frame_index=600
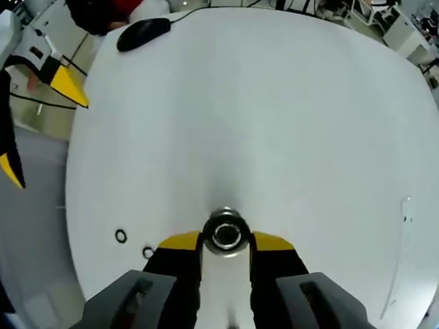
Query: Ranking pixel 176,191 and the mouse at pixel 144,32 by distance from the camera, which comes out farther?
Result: mouse at pixel 144,32
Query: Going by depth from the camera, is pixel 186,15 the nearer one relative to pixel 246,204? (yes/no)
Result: No
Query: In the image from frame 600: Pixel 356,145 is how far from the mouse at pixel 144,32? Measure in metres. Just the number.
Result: 0.393
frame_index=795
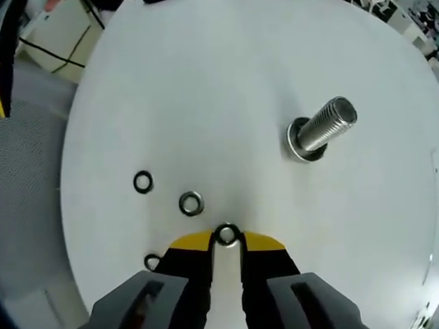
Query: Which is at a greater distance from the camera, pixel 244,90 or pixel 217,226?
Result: pixel 244,90
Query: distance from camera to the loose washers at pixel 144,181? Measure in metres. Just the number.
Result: 0.132
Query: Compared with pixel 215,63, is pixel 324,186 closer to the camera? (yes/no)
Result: Yes
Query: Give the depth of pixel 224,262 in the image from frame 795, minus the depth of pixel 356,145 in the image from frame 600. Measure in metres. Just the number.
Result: -0.076
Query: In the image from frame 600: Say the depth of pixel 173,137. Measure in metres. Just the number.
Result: 0.202
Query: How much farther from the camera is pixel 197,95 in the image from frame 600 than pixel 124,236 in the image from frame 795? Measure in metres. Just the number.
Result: 0.089
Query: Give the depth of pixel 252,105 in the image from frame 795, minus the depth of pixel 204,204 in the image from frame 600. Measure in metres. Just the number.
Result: -0.043
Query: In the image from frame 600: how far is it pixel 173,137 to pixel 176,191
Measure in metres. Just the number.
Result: 0.065
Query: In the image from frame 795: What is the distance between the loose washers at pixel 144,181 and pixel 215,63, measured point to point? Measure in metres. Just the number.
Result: 0.129
